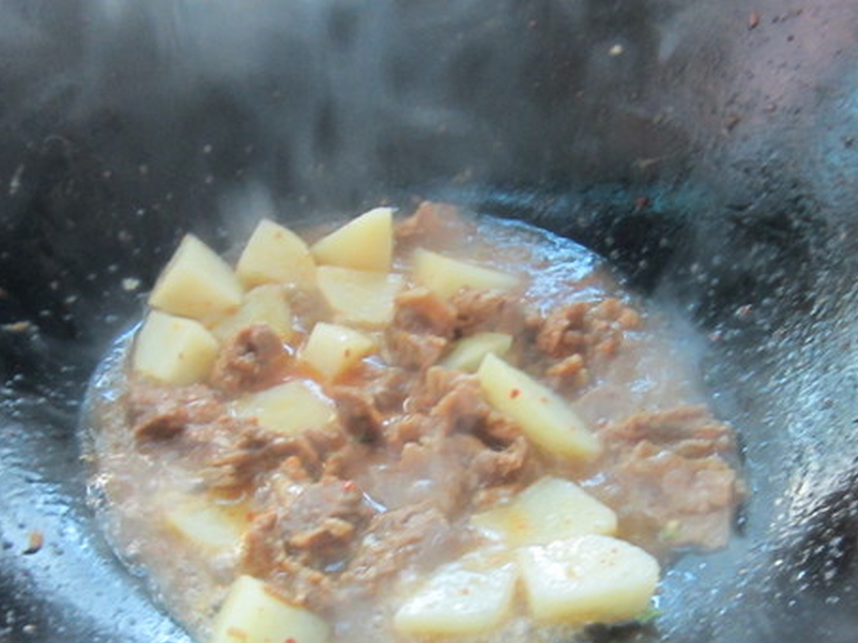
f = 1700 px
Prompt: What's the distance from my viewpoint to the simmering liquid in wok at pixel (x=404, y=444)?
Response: The camera is 0.473 m from the simmering liquid in wok at pixel (x=404, y=444).

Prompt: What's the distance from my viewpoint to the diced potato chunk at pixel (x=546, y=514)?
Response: The camera is 0.456 m from the diced potato chunk at pixel (x=546, y=514).

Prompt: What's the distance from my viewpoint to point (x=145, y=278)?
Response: The camera is 0.515 m from point (x=145, y=278).

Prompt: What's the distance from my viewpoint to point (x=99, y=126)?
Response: The camera is 0.498 m from point (x=99, y=126).

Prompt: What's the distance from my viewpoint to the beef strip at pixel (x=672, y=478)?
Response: The camera is 0.459 m from the beef strip at pixel (x=672, y=478).

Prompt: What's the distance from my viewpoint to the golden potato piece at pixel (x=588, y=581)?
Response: The camera is 0.431 m from the golden potato piece at pixel (x=588, y=581).

